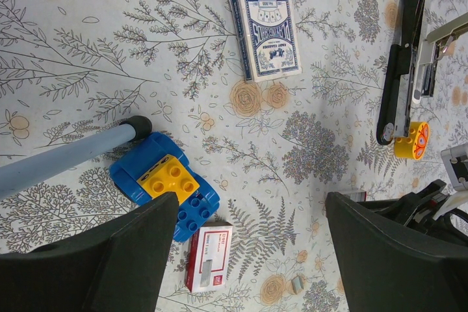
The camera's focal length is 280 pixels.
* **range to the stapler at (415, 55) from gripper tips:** 15.6 inches
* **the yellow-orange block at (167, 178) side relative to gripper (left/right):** Left
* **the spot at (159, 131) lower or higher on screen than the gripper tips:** Higher
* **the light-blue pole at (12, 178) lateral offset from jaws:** 4.1 inches to the left
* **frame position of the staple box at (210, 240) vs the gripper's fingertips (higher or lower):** Lower
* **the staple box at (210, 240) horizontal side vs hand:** Left
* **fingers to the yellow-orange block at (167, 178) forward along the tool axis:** 1.5 inches
